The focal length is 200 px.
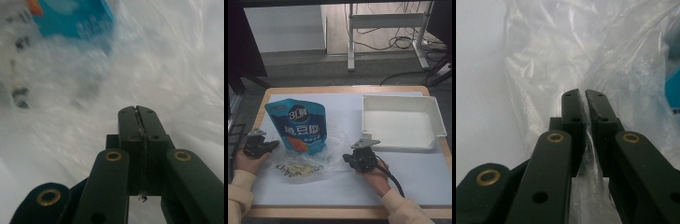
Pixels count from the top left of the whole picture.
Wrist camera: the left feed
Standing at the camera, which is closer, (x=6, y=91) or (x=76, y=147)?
(x=76, y=147)

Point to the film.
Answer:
[182, 60]

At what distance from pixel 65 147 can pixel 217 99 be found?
0.11 metres

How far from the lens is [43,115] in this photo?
15.7cm

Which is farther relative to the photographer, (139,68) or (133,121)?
(139,68)

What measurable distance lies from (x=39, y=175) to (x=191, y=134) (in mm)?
98

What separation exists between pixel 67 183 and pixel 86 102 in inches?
2.45

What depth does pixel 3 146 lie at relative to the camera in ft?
0.49

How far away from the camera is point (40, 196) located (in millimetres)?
57

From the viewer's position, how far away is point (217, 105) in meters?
0.13

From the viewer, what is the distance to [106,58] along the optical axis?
167mm

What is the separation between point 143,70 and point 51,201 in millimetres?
125

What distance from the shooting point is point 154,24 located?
170 mm

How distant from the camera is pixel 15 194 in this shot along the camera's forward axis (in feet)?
0.42

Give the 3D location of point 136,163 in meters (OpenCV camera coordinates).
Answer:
(0.010, 0.020, 0.079)

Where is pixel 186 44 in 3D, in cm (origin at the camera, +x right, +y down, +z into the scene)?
(6.1, -5.6, 16.4)

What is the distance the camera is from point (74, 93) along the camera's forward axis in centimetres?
16.3

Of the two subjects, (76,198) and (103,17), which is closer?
(76,198)
